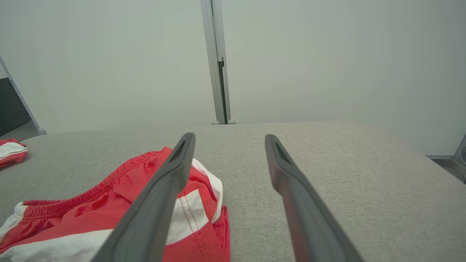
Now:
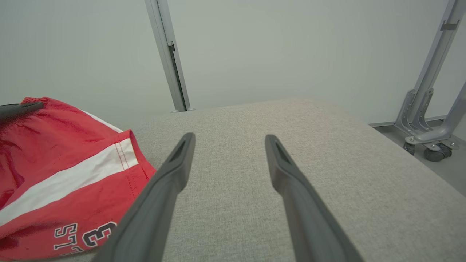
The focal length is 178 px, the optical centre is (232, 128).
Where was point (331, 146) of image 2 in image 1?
[393, 179]
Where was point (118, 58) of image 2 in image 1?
[172, 71]
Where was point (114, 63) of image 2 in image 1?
[169, 75]
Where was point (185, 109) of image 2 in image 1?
[225, 123]
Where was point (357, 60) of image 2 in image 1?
[413, 86]
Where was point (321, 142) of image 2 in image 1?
[381, 173]
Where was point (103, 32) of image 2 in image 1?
[163, 47]
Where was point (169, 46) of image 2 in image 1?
[218, 62]
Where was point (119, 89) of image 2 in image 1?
[169, 98]
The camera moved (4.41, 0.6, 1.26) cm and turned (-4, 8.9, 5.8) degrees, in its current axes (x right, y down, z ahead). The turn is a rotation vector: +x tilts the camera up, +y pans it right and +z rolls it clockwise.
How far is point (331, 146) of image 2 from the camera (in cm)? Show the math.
Match in image 1: (393, 179)
Lens distortion: too large to triangulate
Depth by eye: about 27.7 cm
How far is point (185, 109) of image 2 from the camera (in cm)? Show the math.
Match in image 1: (225, 123)
Lens distortion: small
With the camera's turn undone = (225, 123) rotated by (4, -8.9, -5.8) degrees = (196, 112)
Parallax in x = 196 - 185 = 11 px
Pixels from centre = 196 - 232 = -36 px
Depth = (focal length * move right - pixels from centre * move ahead) / parallax = (178 * 4.41 - (-36) * 1.26) / 11 = (784.98 - (-45.36)) / 11 = 830.34 / 11 = 75.5 cm
